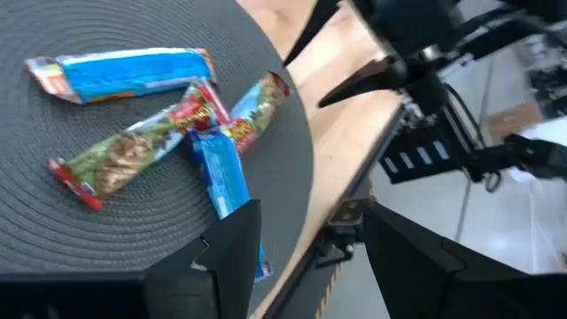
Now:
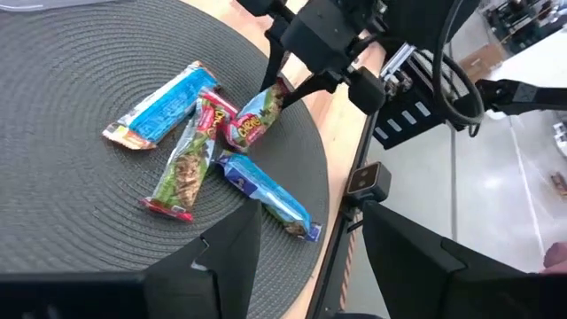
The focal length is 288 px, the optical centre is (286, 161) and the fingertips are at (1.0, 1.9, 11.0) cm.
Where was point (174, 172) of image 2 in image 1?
[111, 146]
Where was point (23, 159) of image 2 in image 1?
out of view
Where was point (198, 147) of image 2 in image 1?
[156, 132]
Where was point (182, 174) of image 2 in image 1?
[118, 153]
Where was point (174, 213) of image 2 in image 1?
[79, 190]
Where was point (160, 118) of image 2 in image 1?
[115, 79]
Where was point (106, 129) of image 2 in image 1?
[34, 59]
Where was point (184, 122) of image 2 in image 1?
[152, 98]
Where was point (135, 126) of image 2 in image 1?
[70, 69]
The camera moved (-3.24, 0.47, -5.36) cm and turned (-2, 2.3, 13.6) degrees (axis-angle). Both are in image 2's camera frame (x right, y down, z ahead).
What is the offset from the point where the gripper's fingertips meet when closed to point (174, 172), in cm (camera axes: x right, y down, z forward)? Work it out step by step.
Match in image 1: (111, 146)
Lens distortion: small
Corrected for the turn = (111, 146) rotated by (2, -2.3, -13.6) degrees = (95, 180)
Shift in x = 95 - 174 = -79 px
Pixels from centre = 95 - 286 = -191 px
Depth = (focal length * move right - pixels from centre * move ahead) / shift = (288 * (-3.24) - (-191) * (-5.36)) / (-79) = (-933.12 - 1023.76) / (-79) = -1956.88 / (-79) = 24.8 cm
Right of the camera = (x - centre x) * depth / focal length = (174 - 286) * 24.8 / 288 = -9.6 cm
Down from the camera = (y - centre y) * depth / focal length = (172 - 161) * 24.8 / 288 = 0.9 cm
Offset = (right, down, depth) - fingertips = (-9.6, 0.9, 24.8) - (1.0, 1.9, 11.0) = (-10.6, -1.0, 13.8) cm
Is that point where the fingertips would close? no
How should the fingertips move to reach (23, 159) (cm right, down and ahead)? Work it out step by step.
Match in image 1: out of view, so can't triangulate
Depth by eye ~ 19.8 cm
Right of the camera ~ -18.3 cm
Down from the camera ~ -0.2 cm
Offset = (right, down, depth) - fingertips = (-18.3, -0.2, 19.8) - (1.0, 1.9, 11.0) = (-19.3, -2.1, 8.8) cm
Is that point where the fingertips would close? no
